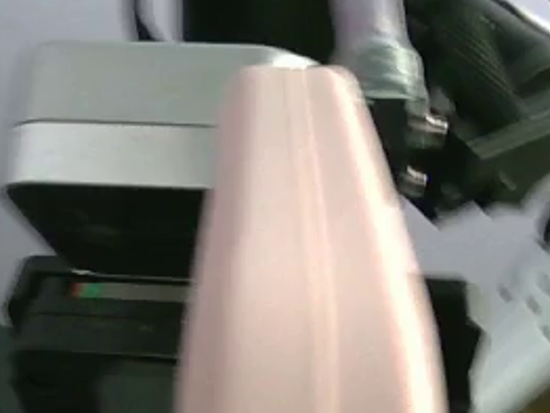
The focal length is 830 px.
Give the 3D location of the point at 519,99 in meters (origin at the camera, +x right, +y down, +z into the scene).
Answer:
(0.074, -0.032, 0.258)

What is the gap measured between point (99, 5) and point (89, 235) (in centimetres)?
58.0

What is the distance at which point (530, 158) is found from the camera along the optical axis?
26.0 centimetres

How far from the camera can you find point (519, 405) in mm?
459

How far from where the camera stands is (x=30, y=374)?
16.9cm

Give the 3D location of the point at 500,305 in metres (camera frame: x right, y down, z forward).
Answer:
(0.129, 0.057, 0.474)

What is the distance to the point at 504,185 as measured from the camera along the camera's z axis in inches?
10.29

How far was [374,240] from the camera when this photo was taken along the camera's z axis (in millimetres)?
82

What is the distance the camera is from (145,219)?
119mm

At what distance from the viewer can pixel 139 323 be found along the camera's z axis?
16.6cm

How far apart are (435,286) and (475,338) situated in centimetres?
1.4

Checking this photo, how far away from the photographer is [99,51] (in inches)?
4.67

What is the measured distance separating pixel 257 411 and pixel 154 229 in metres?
0.057

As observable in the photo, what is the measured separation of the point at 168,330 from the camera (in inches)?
6.46

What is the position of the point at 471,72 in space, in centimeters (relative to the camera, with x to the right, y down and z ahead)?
(5.8, -3.9, 25.1)
